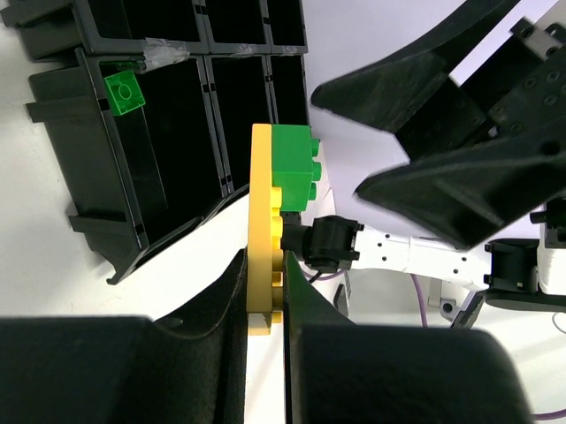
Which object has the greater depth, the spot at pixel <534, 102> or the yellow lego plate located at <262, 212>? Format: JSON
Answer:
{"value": "spot at pixel <534, 102>"}
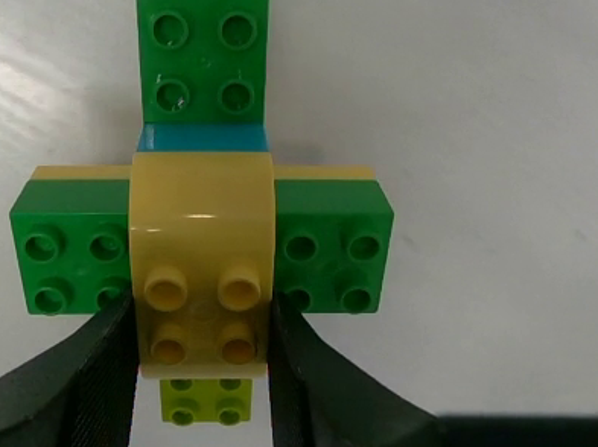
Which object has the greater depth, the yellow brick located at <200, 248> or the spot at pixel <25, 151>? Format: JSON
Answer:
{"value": "spot at pixel <25, 151>"}
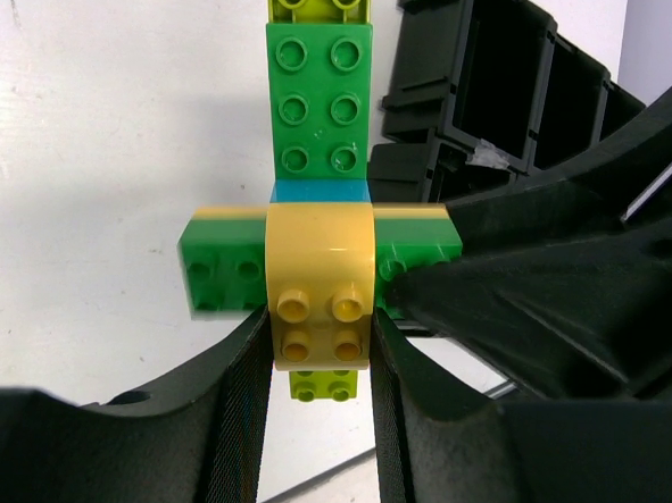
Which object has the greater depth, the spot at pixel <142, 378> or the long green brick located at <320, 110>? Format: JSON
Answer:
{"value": "spot at pixel <142, 378>"}
